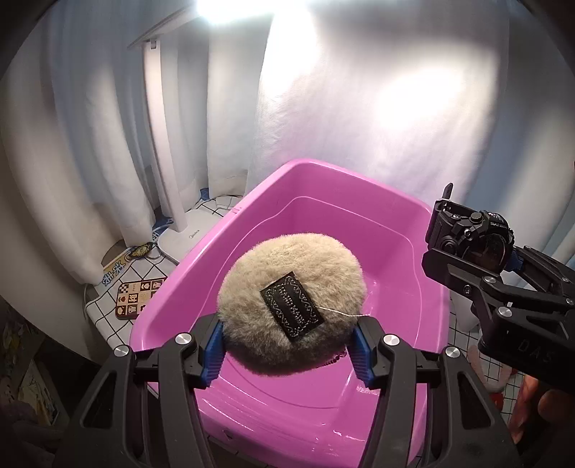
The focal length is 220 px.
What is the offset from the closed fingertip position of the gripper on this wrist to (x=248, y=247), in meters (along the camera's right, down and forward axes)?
(-0.050, -0.026, 0.151)

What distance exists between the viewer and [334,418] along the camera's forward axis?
23.8 cm

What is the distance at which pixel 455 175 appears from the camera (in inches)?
8.68

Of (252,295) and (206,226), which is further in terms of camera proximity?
(206,226)

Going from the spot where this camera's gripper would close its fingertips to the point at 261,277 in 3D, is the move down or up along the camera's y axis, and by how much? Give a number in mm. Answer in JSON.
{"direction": "up", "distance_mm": 20}

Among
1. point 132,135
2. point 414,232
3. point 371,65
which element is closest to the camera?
point 371,65

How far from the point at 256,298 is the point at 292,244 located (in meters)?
0.03

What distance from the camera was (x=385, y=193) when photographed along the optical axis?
0.31 m

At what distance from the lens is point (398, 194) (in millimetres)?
298

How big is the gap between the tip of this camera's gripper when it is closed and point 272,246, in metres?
0.04

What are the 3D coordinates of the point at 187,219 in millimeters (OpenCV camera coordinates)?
(-226, -49, 461)

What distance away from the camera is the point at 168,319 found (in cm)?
16.7

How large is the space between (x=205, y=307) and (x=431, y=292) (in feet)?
0.84

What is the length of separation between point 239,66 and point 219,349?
0.41 m

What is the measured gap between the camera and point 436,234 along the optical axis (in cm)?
11.4

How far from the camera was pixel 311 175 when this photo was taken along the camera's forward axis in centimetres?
34.0

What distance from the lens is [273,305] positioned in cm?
8.4

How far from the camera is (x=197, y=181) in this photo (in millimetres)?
515

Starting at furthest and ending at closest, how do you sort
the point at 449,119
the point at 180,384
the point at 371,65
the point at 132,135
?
the point at 132,135 > the point at 371,65 > the point at 449,119 > the point at 180,384

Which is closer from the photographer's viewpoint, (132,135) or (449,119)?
(449,119)

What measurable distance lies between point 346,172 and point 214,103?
0.27 m

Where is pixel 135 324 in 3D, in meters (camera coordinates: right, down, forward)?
(-0.124, 0.067, 0.138)

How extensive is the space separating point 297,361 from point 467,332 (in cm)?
48.9

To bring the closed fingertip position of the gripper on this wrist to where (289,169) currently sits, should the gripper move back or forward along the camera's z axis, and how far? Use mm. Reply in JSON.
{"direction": "forward", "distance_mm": 178}

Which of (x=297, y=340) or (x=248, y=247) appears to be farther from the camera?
(x=248, y=247)

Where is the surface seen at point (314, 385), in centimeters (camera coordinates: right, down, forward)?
(3.9, 21.3, 27.6)

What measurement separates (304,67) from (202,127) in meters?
0.31
